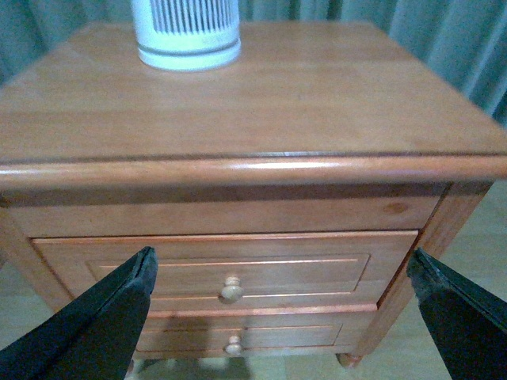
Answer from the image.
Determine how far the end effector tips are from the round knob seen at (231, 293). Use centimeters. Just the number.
25.9
